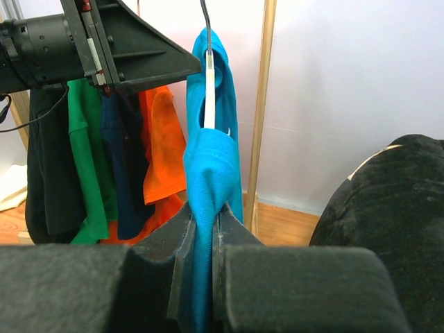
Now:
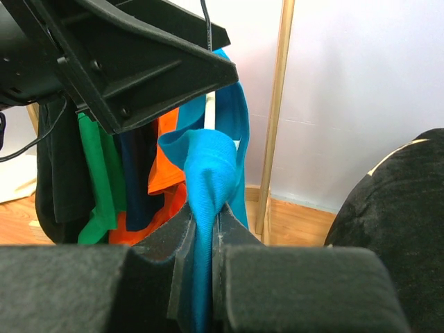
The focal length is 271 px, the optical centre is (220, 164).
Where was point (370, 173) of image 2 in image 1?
[349, 178]
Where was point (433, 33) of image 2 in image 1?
[402, 47]
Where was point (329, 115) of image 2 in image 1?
[311, 122]
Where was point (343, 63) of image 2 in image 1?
[322, 73]
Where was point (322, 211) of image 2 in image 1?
[307, 213]
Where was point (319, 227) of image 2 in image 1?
[304, 230]
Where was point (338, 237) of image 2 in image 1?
[320, 240]
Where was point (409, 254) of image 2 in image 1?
[382, 254]
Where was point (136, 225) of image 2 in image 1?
[127, 233]
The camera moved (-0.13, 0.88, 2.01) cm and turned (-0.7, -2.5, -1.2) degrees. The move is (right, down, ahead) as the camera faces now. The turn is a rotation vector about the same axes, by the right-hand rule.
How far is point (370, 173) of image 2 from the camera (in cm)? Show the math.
Same point in image 1: (349, 178)
Lens distortion: small
With the camera's turn undone = (349, 178) rotated by (0.7, 2.5, 1.2) degrees = (363, 178)
Shift in x = 363 - 370 = -7 px, too small to triangulate
Estimated depth ≈ 48.3 cm
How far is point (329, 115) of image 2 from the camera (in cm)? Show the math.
Same point in image 1: (311, 122)
Lens distortion: small
With the camera's turn undone = (311, 122) rotated by (0.7, 2.5, 1.2) degrees = (325, 120)
Shift in y = 120 - 115 = 5 px, too small to triangulate
Estimated depth ≈ 65.8 cm
